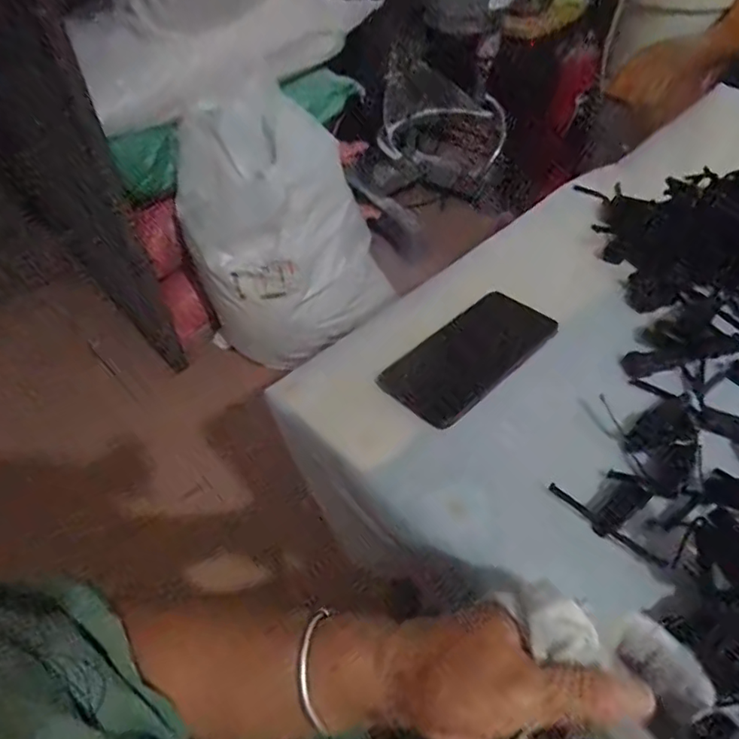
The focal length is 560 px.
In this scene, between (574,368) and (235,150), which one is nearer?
(574,368)

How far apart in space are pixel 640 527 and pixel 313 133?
0.965 metres

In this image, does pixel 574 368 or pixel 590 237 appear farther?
pixel 590 237

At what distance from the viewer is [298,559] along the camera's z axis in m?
0.414

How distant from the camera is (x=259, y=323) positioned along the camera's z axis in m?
1.131

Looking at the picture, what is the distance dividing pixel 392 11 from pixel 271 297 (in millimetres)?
705

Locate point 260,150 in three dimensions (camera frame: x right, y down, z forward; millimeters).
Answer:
(-198, -396, 1017)

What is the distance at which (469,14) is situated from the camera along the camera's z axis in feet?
4.345

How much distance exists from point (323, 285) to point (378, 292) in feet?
0.559

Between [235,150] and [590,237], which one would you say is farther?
[235,150]

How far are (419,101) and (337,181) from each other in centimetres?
46.7

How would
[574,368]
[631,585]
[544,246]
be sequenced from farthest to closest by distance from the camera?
[544,246] → [574,368] → [631,585]

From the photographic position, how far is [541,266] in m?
0.586

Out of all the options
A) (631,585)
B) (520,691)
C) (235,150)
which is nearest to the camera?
(520,691)

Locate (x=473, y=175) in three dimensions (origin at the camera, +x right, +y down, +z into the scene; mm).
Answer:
(285, -530, 1540)

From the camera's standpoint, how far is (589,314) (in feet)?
1.749

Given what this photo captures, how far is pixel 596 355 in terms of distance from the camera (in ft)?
1.625

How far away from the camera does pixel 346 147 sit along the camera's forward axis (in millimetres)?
1359

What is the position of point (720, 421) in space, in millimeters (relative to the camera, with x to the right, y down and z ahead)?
(274, 41, 439)

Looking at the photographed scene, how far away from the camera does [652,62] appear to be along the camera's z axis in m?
1.033

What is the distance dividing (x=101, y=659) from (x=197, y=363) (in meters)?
0.990

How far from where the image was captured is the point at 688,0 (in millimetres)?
1271

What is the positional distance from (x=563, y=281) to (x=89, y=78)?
625 millimetres
